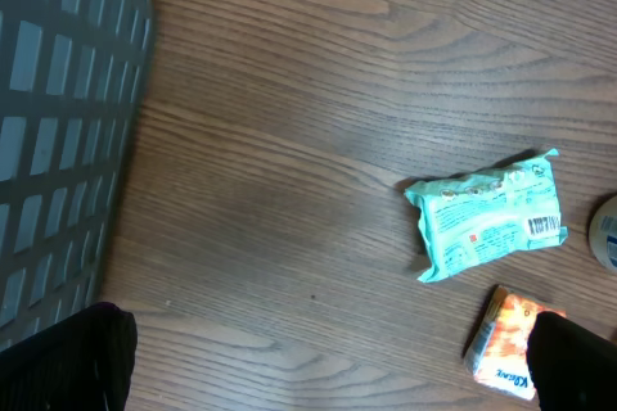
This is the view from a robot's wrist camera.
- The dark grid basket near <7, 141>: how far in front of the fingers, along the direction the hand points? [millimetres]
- About 78 mm.
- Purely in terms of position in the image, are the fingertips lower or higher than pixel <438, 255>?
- Lower.
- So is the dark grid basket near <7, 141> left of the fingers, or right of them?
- Left.
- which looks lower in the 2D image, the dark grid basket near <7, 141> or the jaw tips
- The jaw tips.
